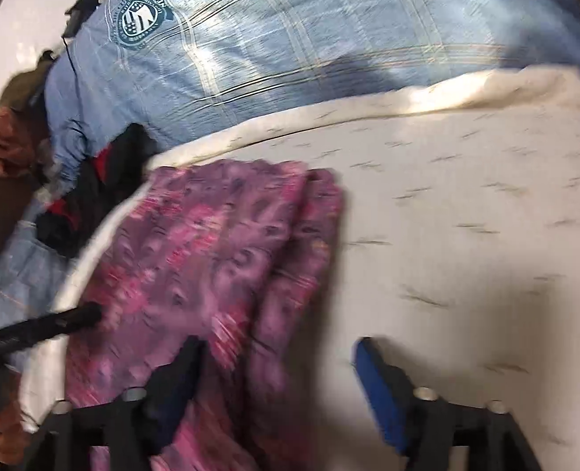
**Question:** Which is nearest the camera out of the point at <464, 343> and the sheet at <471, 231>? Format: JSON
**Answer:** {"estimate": "point at <464, 343>"}

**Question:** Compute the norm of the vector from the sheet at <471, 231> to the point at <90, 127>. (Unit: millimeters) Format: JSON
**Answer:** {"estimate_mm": 713}

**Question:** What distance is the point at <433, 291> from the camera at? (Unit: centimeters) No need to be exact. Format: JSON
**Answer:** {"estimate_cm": 12}

